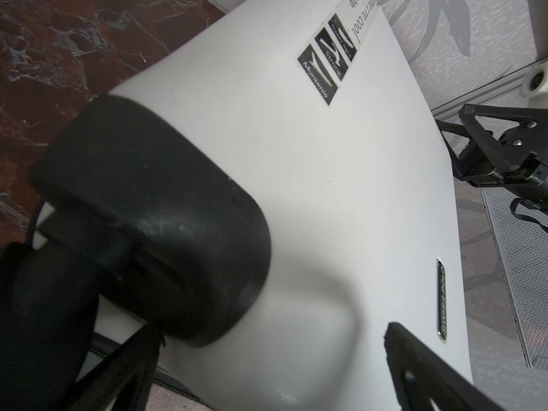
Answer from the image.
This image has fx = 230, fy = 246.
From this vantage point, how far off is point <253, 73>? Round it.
10 centimeters

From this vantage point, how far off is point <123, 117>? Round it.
6 centimeters

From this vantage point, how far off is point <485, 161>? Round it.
31 centimeters

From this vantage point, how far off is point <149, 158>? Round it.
6 centimeters

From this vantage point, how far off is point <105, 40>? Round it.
26 centimeters

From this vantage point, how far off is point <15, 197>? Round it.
19 centimeters

